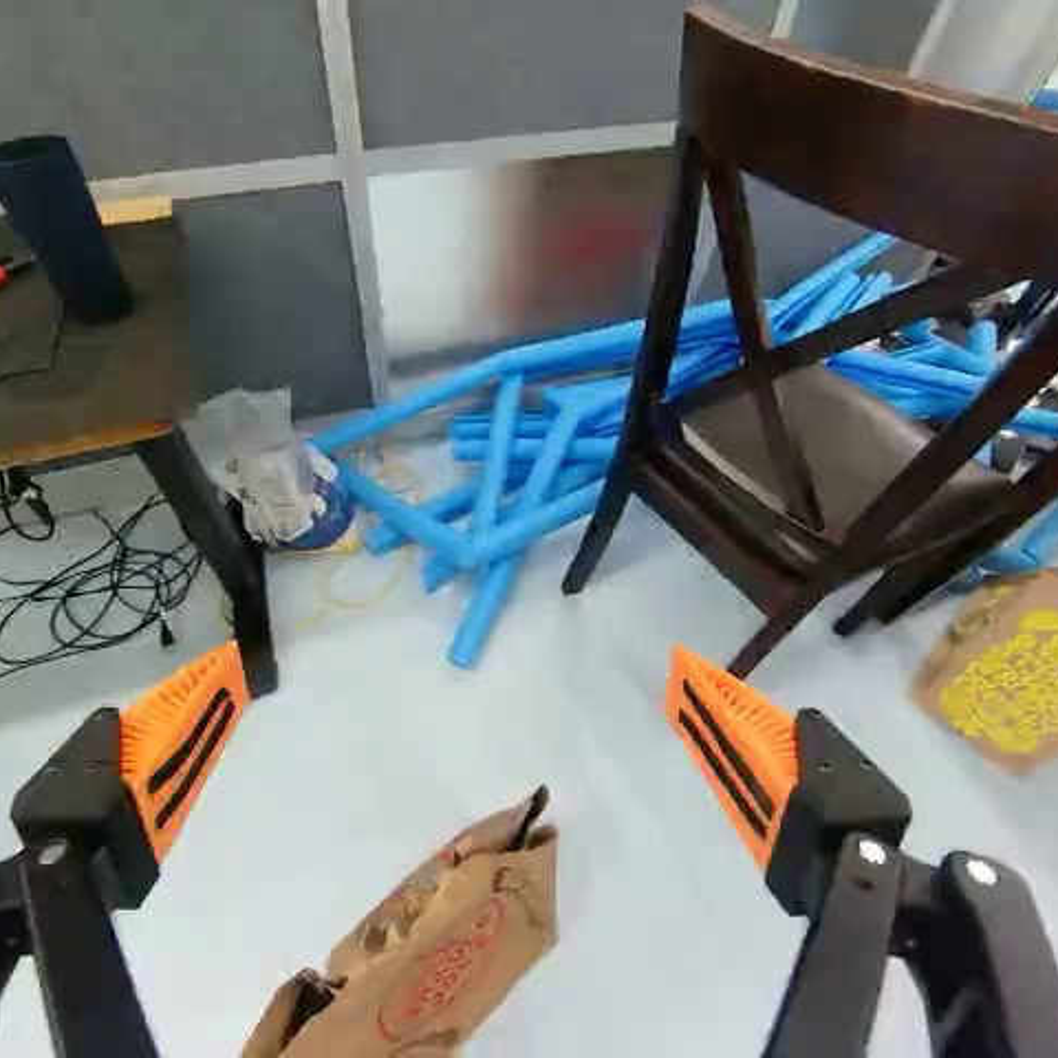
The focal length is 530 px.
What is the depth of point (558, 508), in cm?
107.3
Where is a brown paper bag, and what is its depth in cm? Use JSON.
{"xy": [439, 953], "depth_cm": 59.3}
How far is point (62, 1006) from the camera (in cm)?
7.9
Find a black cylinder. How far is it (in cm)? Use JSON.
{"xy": [31, 170], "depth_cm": 49.6}
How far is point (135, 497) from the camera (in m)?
1.315
